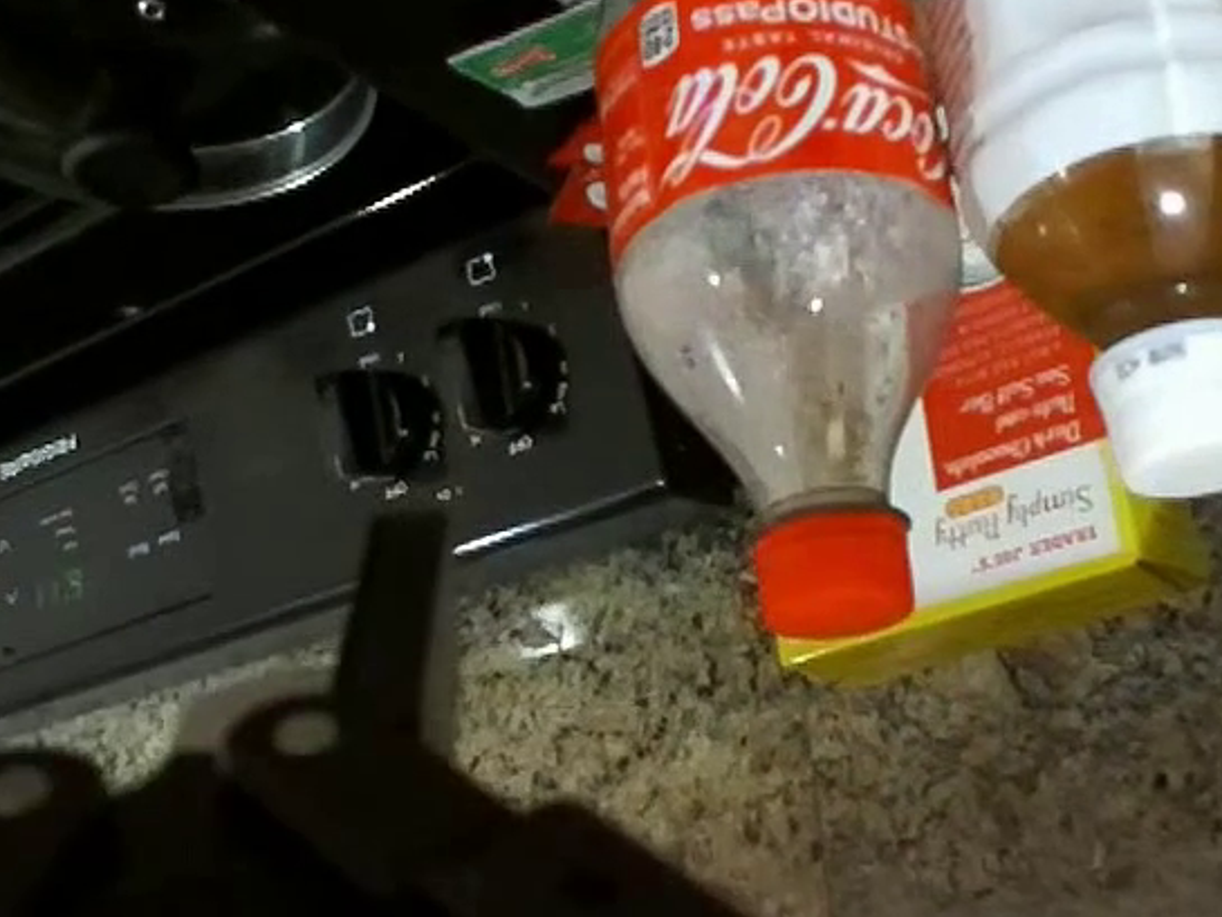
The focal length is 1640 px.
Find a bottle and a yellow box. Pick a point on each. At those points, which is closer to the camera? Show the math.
Bottle: at (776, 153), depth ≈ 31.6 cm
Yellow box: at (1045, 552), depth ≈ 51.7 cm
Comparison: 31.6 < 51.7
Closer to the camera: bottle
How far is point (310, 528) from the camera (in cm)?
79.6
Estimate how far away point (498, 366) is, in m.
0.72
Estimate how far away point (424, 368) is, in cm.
76.4
